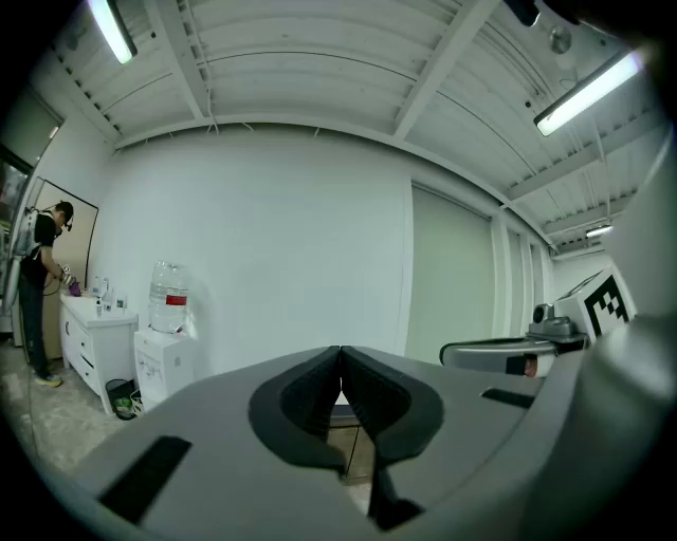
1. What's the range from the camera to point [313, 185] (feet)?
4.1 feet
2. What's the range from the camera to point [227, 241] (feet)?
3.5 feet
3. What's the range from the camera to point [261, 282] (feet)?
3.5 feet
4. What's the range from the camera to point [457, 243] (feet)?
5.5 feet
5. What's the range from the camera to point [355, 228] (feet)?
4.1 feet
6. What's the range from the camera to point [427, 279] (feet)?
4.9 feet
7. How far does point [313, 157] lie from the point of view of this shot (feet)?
4.2 feet
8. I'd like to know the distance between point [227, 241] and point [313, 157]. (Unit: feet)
3.4 feet
